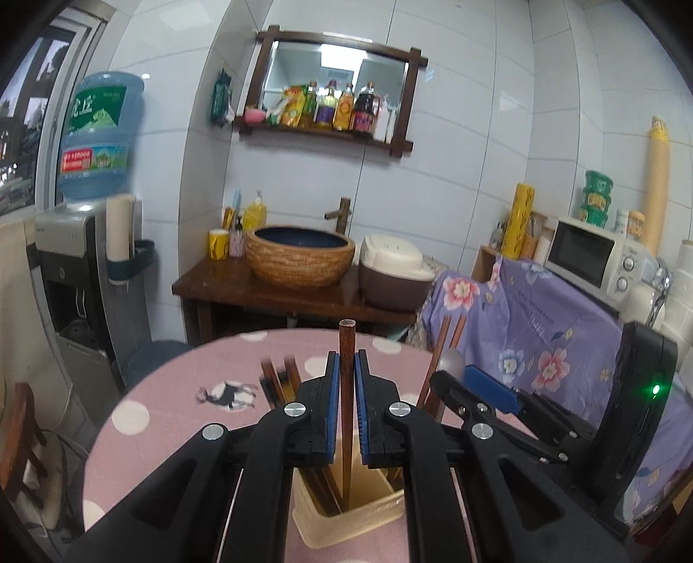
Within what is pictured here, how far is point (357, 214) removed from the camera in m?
1.153

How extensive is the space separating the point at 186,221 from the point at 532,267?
4.303 ft

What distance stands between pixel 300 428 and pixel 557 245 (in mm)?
1197

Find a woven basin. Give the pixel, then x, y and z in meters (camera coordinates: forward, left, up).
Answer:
(301, 258), at (0.759, 0.132, 0.094)

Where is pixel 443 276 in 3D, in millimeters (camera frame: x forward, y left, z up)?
(901, -340, 49)

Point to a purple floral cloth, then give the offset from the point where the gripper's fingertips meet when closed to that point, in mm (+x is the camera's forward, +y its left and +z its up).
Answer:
(542, 329), offset (650, -718, -109)

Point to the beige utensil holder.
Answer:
[347, 520]

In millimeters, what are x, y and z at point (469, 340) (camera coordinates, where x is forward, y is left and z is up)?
(814, -410, -166)

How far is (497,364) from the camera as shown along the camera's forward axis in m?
0.843

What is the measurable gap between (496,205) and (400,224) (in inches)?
21.82

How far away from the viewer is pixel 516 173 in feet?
3.672

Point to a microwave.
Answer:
(594, 256)

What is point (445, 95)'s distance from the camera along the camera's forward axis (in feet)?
3.107

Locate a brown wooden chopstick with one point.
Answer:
[347, 342]

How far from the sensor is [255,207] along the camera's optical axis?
3.369 ft

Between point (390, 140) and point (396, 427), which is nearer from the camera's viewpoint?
point (396, 427)

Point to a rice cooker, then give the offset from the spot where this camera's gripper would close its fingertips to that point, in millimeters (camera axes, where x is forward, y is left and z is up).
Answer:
(394, 271), offset (609, -134, 89)

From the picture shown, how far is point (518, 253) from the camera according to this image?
3.458 ft

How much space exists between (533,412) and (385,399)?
14.0cm

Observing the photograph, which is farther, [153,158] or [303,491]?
[153,158]

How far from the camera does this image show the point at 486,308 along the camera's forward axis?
83.8cm

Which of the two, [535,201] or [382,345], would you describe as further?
[535,201]

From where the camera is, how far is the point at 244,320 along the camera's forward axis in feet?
3.245
